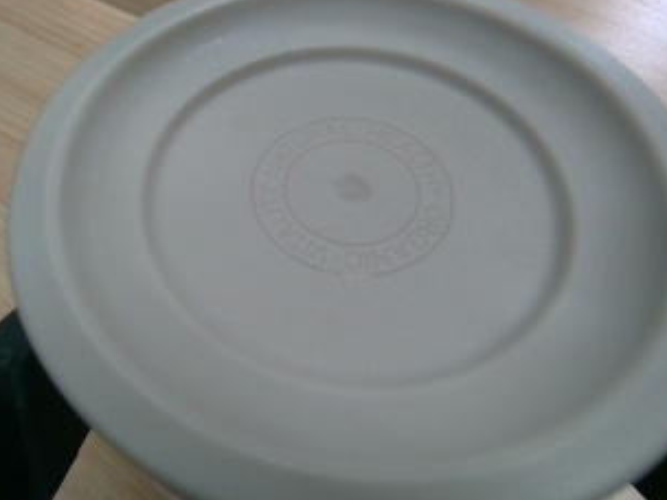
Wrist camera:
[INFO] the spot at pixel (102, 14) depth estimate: 0.214 metres.
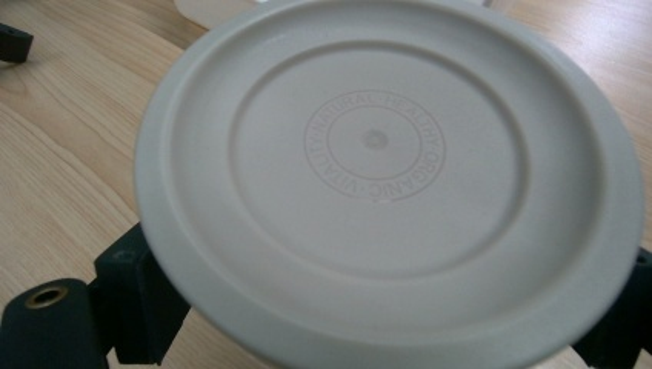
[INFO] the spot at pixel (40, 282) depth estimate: 0.152 metres.
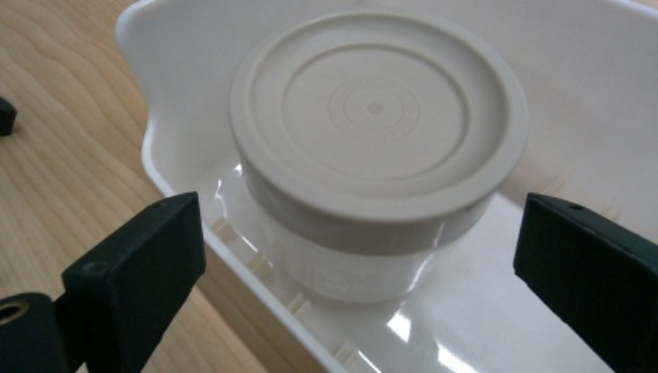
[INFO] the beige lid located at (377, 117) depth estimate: 0.096 metres.
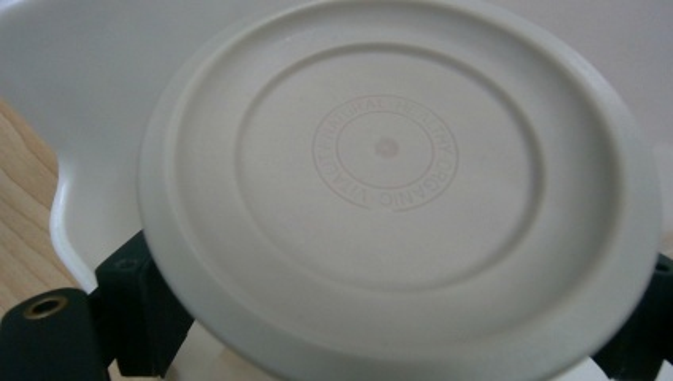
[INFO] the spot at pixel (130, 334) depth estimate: 0.072 metres.
